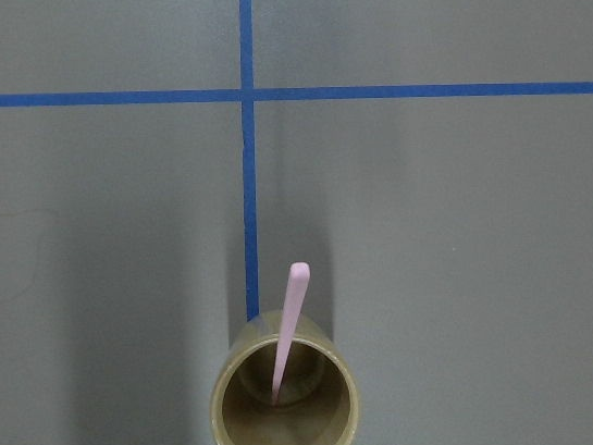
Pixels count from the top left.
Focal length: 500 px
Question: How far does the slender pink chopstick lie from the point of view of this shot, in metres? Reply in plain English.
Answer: It's roughly 0.238 meters from the lens.

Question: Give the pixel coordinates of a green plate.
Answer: No green plate in view, so I can't say.

